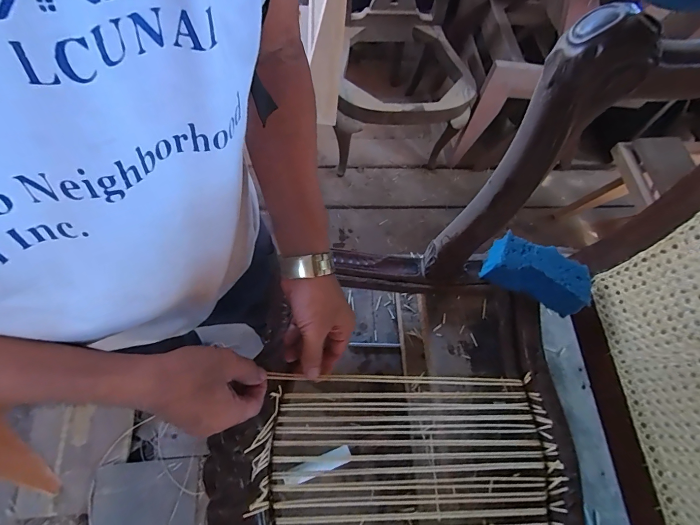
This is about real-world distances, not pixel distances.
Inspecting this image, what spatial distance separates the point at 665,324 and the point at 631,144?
3.705 feet

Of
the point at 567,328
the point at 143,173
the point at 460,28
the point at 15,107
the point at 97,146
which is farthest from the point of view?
the point at 460,28

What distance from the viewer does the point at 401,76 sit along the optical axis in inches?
69.16

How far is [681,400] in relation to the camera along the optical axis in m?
0.408

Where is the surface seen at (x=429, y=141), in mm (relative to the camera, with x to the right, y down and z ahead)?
(397, -603, 1756)

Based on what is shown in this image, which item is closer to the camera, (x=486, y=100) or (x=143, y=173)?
(x=143, y=173)

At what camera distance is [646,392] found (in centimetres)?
44.5

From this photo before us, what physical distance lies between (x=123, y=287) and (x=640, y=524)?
0.635m

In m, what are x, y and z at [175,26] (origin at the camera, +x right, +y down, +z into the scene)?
(-0.076, -0.103, 0.154)

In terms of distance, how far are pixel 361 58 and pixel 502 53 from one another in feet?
2.982

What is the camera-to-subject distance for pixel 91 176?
0.180 m

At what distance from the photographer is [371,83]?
1.935 metres

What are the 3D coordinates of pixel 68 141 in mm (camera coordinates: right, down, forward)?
(-129, -55, 162)

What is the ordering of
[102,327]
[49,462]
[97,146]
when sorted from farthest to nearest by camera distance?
[49,462], [102,327], [97,146]

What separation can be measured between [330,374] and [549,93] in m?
0.356

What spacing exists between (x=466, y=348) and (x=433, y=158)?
49.23 inches

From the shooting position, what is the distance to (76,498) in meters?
1.082

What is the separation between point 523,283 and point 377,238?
3.304 feet

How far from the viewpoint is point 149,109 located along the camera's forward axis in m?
0.175

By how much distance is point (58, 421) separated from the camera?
1.160 meters

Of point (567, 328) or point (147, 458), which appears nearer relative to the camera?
point (567, 328)

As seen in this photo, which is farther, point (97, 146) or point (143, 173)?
point (143, 173)

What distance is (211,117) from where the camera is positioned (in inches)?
7.88
